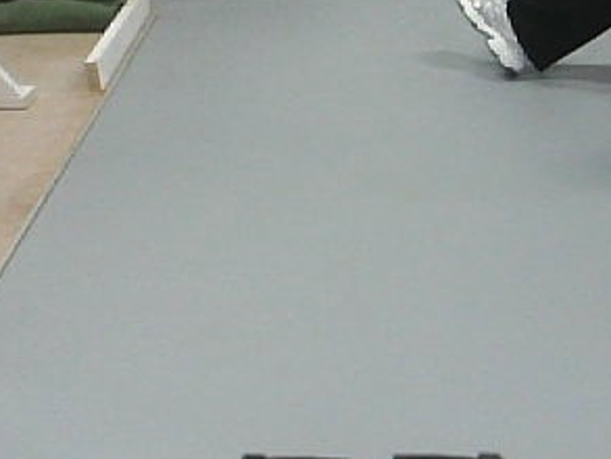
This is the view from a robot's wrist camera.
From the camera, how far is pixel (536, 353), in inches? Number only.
64

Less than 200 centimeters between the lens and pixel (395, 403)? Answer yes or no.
Yes.

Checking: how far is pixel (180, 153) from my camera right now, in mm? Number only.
2350

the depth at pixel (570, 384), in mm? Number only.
1559

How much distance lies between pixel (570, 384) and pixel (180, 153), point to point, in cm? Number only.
112

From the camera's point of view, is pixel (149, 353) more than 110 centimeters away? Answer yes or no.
Yes.

